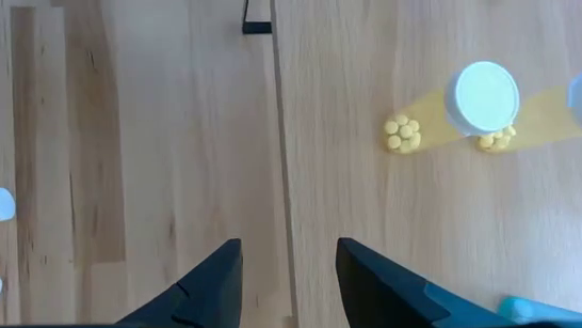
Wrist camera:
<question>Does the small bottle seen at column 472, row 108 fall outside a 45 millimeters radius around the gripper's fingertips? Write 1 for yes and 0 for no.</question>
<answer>1</answer>
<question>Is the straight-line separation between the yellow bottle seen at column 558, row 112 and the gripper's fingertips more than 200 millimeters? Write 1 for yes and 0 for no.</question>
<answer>0</answer>
